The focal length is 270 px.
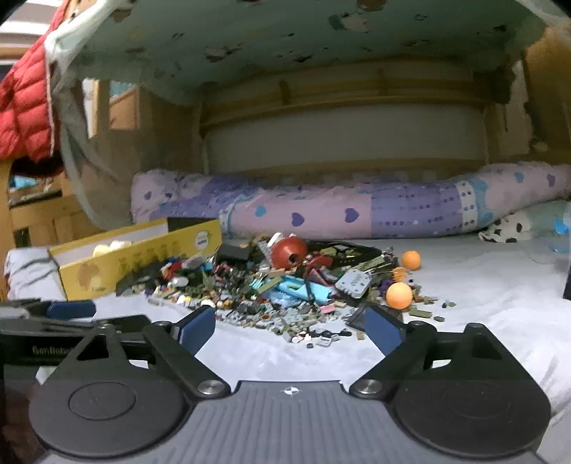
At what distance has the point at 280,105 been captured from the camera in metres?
1.52

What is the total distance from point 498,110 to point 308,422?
5.668ft

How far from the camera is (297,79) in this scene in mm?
1463

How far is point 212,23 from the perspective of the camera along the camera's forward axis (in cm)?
71.5

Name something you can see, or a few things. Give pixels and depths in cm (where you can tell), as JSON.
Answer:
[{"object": "red jacket", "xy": [25, 93]}, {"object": "yellow cardboard box", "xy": [142, 260], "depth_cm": 59.4}]

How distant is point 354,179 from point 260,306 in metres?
1.36

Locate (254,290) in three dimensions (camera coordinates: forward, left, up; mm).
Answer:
(462, 66, -80)

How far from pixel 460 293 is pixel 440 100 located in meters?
1.43

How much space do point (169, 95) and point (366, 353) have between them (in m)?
1.69

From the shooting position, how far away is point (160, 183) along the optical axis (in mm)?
1229

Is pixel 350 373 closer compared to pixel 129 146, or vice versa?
pixel 350 373

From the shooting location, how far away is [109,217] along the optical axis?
1.05 m

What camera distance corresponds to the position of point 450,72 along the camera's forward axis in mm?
1166

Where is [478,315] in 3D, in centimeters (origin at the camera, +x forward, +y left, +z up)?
(29.6, -26.1, -9.9)

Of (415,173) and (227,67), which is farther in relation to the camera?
(415,173)

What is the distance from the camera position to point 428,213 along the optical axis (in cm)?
69.2

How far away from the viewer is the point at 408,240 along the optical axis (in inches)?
28.59

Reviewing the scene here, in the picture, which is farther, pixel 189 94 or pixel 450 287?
pixel 189 94
